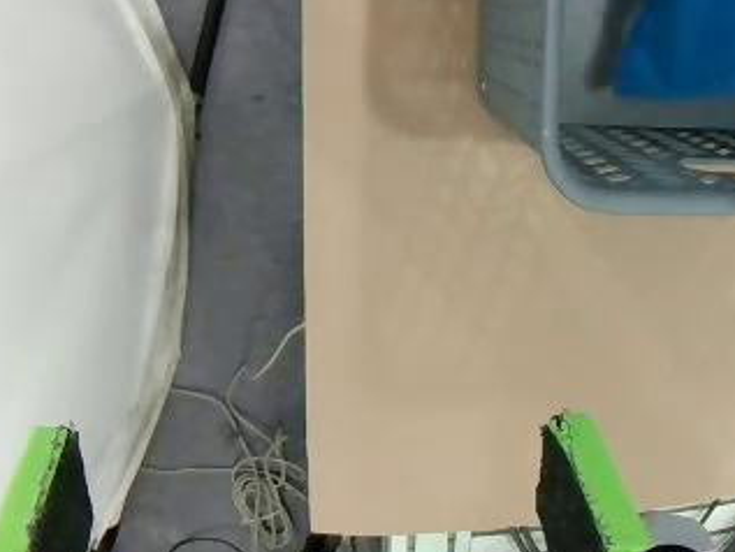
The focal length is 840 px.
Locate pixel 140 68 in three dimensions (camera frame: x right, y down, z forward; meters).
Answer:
(-0.291, -0.262, 1.027)

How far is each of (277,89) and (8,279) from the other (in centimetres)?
68.2

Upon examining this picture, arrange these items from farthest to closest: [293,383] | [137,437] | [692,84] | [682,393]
[293,383]
[137,437]
[682,393]
[692,84]

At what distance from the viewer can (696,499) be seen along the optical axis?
1.444 feet

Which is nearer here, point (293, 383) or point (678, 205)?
point (678, 205)

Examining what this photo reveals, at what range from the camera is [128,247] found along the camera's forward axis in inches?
39.18

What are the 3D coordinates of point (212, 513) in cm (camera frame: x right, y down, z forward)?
(-26.5, 41.2, 139.9)

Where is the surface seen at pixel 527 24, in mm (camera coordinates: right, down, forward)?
(52, -80, 258)

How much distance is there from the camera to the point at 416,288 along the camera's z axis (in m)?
0.383

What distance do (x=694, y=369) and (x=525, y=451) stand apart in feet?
0.320

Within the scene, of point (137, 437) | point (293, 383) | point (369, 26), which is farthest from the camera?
point (293, 383)

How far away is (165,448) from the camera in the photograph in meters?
1.357

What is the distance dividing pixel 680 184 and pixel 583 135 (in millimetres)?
85

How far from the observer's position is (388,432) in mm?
404

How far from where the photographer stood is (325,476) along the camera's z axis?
0.408 m

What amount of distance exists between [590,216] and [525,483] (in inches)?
5.60

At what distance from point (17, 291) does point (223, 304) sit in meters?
0.675

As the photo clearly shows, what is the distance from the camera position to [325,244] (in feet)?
1.219

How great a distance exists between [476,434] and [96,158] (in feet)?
1.929

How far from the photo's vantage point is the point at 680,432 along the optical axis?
1.393 ft

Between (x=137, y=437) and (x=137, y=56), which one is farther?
(x=137, y=437)

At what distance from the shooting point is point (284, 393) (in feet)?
4.480
